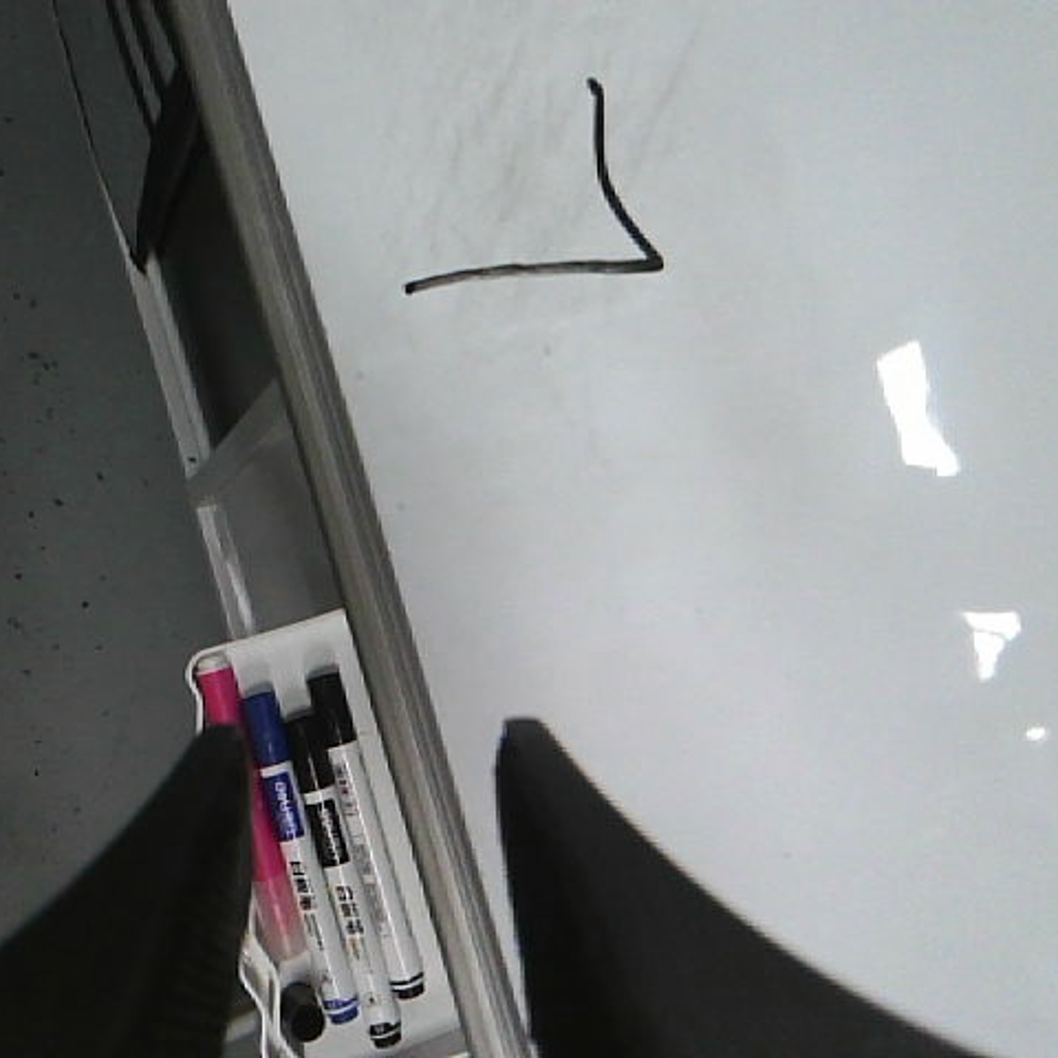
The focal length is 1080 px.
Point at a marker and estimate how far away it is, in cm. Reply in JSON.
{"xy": [325, 688], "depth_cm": 48.0}
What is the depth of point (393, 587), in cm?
33.3
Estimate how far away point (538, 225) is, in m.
0.298
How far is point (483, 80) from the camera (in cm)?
30.2
